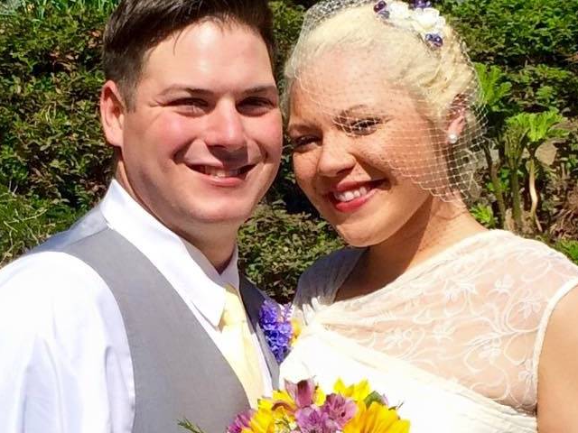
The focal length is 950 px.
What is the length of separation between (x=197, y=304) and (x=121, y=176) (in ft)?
1.35

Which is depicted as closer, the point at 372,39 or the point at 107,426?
the point at 107,426

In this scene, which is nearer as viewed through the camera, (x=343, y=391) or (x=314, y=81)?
(x=343, y=391)

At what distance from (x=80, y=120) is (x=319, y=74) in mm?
2863

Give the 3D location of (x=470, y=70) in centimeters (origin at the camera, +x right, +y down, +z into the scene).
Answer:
(54, -43, 279)

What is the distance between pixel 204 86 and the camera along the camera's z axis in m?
2.36

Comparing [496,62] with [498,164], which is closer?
[498,164]

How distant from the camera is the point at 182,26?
2396 mm

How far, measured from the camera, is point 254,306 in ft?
9.41

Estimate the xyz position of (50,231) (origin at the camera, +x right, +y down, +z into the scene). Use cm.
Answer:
(-126, 8, 499)

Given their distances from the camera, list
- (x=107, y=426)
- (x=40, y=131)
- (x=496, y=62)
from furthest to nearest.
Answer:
(x=496, y=62) > (x=40, y=131) > (x=107, y=426)

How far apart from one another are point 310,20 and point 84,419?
141 centimetres

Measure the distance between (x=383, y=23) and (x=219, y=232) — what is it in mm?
791

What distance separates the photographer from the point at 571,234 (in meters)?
5.58

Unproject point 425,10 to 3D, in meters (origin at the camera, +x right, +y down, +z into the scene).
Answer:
(0.40, -0.60, 2.77)

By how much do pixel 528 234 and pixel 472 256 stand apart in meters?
2.97

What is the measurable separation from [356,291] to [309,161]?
1.48ft

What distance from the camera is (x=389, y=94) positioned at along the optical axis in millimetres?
2630

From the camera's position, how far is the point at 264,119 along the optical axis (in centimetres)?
250

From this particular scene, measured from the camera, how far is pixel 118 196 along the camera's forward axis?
8.06 feet

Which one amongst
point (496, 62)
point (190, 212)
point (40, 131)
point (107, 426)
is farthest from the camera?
point (496, 62)

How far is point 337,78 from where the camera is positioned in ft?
8.73

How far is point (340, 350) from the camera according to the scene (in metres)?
2.65
